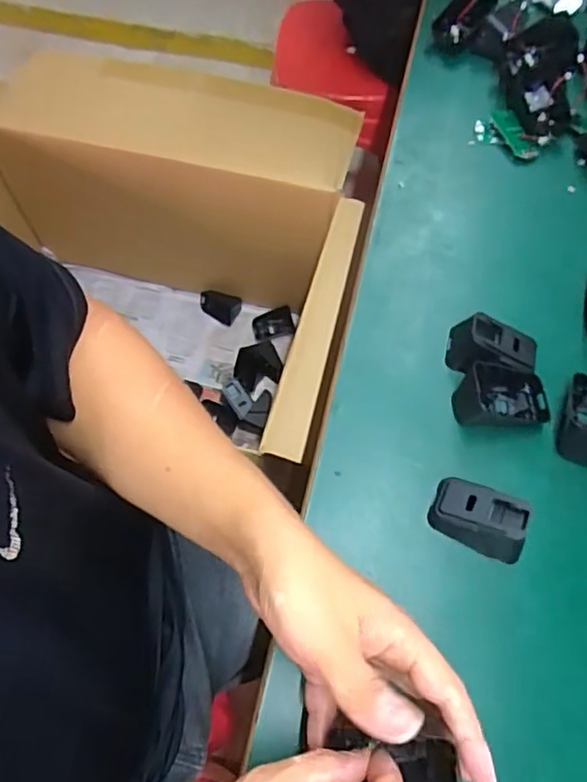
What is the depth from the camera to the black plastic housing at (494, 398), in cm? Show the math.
Opposite edges: (451, 400), (547, 402)
Actual size parallel to the image plane ≈ 7.6 cm
Apparent size = sqrt((547 - 451)^2 + (402 - 400)^2) = 96 px
Focal length ≈ 590 px
Depth = focal length * actual size / apparent size = 590 * 7.6 / 96 = 46.7 cm
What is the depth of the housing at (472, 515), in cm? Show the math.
Opposite edges: (433, 500), (526, 538)
Actual size parallel to the image plane ≈ 7.2 cm
Apparent size = sqrt((526 - 433)^2 + (538 - 500)^2) = 100 px
Depth = focal length * actual size / apparent size = 590 * 7.2 / 100 = 42.5 cm
